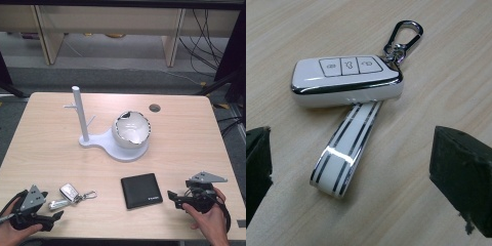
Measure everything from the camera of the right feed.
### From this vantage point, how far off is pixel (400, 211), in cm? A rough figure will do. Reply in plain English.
From the viewpoint of this photo, pixel (400, 211) is 12 centimetres away.

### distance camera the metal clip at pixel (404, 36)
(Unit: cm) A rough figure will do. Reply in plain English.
In this image, the depth of the metal clip at pixel (404, 36) is roughly 18 centimetres.

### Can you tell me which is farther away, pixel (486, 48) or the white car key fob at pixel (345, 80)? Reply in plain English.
Of pixel (486, 48) and the white car key fob at pixel (345, 80), the one sitting further away is pixel (486, 48).

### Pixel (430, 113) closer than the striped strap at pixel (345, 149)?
Nope

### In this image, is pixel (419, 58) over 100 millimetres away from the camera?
Yep

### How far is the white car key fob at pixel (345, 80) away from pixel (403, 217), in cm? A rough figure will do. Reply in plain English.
A string stretched from the white car key fob at pixel (345, 80) to pixel (403, 217) would measure 8 centimetres.

